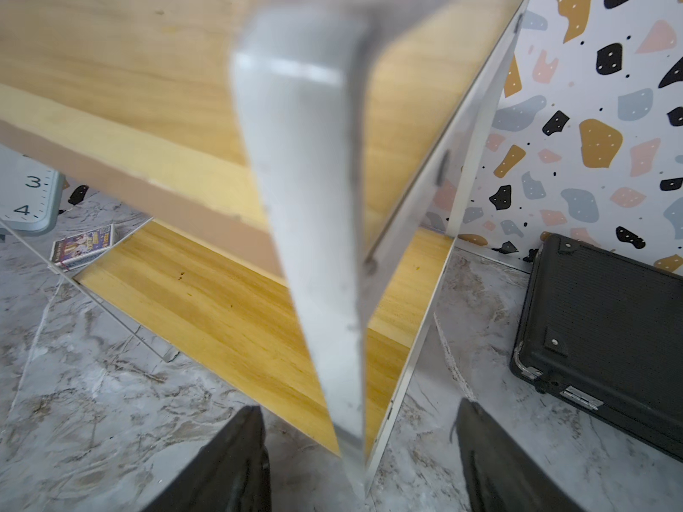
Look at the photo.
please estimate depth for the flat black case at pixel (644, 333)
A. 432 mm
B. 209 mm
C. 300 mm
C. 300 mm
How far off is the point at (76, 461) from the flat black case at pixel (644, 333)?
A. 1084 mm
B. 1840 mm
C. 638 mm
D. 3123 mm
C. 638 mm
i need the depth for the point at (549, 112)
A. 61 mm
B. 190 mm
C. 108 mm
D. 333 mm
D. 333 mm
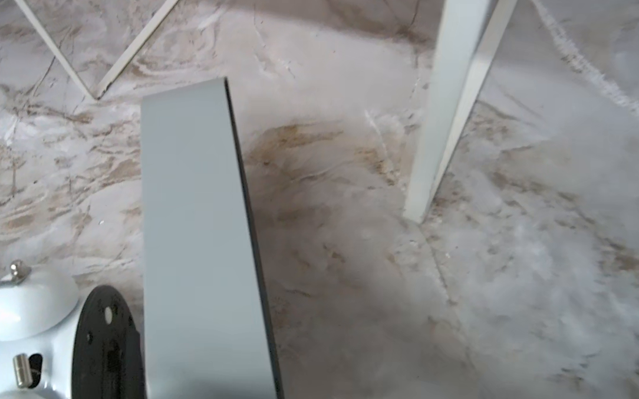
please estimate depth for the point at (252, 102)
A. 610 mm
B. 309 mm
B. 309 mm
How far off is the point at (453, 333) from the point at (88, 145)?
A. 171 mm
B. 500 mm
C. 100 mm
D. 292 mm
D. 292 mm
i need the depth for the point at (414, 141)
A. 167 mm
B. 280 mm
B. 280 mm
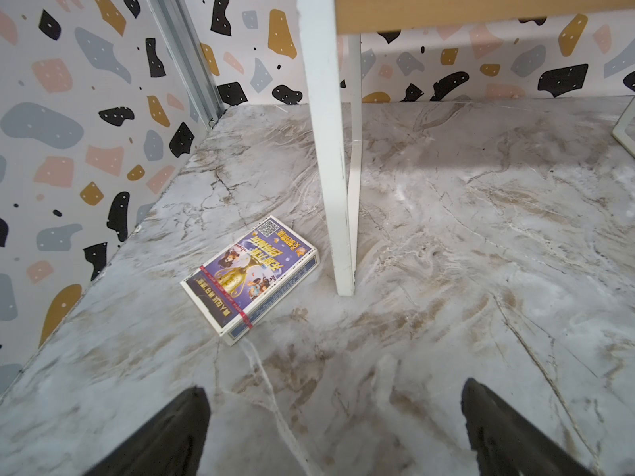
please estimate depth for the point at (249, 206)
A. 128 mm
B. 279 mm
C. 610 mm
B. 279 mm
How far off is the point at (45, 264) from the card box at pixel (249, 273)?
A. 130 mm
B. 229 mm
B. 229 mm
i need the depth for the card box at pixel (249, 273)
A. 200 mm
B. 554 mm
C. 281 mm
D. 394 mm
A. 200 mm
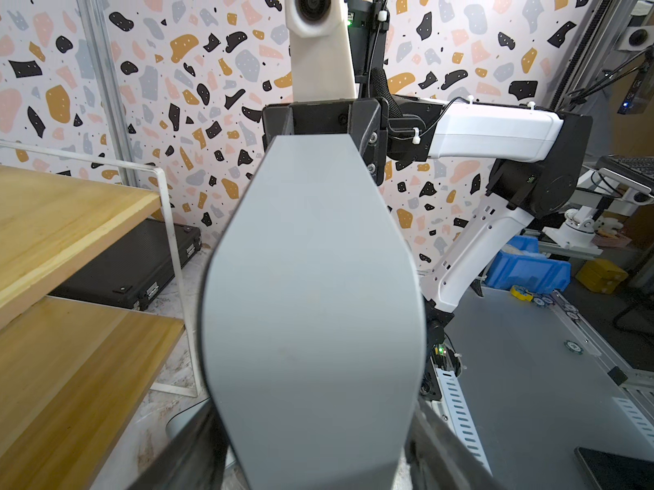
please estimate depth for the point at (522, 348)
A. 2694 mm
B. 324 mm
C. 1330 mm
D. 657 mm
D. 657 mm
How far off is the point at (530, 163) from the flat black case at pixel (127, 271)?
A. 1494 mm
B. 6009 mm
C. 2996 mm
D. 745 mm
D. 745 mm
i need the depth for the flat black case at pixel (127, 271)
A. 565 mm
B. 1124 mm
A. 565 mm
